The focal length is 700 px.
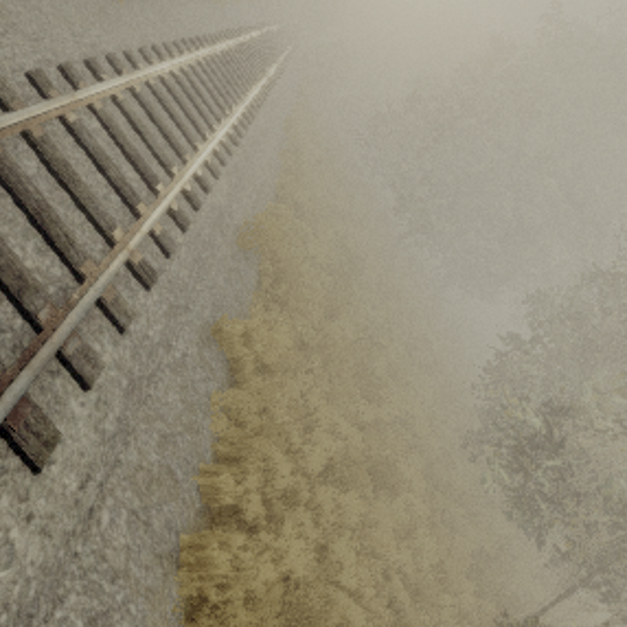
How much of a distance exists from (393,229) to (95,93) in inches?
1136

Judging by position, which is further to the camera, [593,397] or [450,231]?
[450,231]

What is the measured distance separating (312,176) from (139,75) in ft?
42.3

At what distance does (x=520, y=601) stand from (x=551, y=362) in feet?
28.1

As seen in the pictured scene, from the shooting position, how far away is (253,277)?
37.1ft

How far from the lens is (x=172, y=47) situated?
13.9m

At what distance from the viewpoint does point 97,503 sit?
473cm

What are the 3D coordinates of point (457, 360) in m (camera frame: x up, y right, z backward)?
(-1.84, 5.58, -29.55)

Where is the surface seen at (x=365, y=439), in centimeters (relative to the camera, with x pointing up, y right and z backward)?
(-208, 78, -1206)

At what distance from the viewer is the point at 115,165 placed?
7669 mm

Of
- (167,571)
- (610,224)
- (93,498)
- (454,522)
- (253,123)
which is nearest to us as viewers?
(93,498)

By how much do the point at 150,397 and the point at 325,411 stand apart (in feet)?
15.6

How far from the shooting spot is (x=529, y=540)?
19.9 metres

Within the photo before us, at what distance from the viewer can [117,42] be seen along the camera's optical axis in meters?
10.6

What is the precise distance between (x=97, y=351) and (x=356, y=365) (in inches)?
394

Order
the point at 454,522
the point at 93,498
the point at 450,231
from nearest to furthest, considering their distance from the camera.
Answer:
the point at 93,498
the point at 454,522
the point at 450,231

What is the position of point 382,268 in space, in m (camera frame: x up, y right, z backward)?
(1.64, 2.31, -25.49)

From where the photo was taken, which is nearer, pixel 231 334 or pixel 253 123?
pixel 231 334

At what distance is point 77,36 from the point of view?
932 cm

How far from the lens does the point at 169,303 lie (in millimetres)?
7264

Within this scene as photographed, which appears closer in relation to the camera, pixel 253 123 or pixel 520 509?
pixel 520 509

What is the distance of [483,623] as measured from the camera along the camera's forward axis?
41.9 ft

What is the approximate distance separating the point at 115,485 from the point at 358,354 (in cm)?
1030
